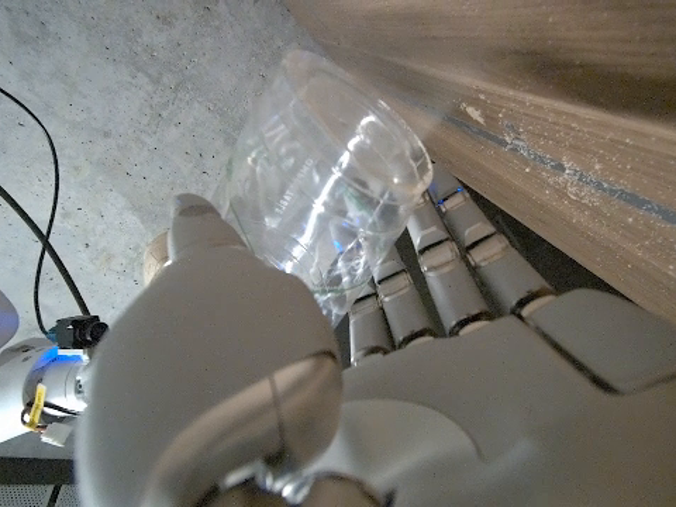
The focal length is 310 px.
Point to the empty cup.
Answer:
(324, 175)

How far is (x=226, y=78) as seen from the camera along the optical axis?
0.766 meters

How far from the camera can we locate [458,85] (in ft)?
0.950

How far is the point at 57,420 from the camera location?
30.3cm

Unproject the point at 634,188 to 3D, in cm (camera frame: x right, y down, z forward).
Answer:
(19.5, -4.0, 18.9)

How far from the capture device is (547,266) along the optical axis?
0.494 m

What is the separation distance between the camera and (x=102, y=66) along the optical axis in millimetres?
710

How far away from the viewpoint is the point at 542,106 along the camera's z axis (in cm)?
20.3

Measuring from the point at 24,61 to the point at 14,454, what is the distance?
1.174 meters

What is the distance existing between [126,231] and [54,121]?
258 mm

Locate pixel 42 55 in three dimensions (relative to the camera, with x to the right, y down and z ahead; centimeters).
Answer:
(-57.4, -35.7, 68.4)

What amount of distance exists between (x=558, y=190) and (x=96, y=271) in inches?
42.44

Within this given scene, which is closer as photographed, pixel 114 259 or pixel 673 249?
pixel 673 249

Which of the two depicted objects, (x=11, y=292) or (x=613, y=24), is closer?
(x=613, y=24)

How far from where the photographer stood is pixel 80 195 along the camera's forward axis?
2.694 feet

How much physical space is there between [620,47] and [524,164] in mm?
199

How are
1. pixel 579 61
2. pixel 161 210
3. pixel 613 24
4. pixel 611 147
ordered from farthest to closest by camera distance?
pixel 161 210, pixel 611 147, pixel 579 61, pixel 613 24

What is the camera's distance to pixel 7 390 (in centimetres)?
31.1
